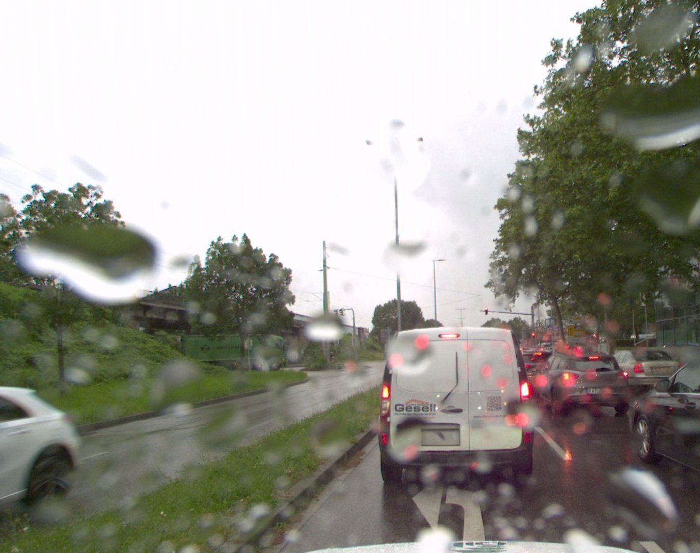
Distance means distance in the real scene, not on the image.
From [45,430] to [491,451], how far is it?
499 cm

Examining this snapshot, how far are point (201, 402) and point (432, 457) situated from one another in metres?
16.4

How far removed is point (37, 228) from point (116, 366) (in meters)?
10.5

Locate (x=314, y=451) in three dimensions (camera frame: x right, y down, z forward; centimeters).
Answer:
(-43, 233, 700)

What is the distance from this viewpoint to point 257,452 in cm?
673

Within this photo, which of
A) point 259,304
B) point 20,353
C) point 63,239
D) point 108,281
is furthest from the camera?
point 259,304

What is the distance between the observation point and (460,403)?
534 centimetres

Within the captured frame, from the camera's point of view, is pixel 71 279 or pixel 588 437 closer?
pixel 588 437

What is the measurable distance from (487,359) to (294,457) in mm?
2653

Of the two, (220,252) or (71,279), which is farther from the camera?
(220,252)

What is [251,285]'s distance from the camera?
32660 millimetres

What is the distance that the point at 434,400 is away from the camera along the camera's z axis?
5407mm

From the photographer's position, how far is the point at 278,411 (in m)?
15.1

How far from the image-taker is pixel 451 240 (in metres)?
5.53

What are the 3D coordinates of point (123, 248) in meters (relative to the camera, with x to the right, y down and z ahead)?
(-7.79, -0.83, 21.03)

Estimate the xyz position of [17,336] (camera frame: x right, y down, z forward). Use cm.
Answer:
(-1481, 298, 2743)

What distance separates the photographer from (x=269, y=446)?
7.18 metres

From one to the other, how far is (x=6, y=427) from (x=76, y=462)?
101cm

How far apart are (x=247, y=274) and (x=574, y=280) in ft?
65.9

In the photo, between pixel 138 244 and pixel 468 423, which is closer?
pixel 468 423

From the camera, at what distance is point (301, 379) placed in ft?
108

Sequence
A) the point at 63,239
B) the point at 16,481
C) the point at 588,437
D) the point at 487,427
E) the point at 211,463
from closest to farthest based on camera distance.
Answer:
1. the point at 487,427
2. the point at 16,481
3. the point at 211,463
4. the point at 588,437
5. the point at 63,239

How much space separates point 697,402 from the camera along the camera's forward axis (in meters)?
4.59
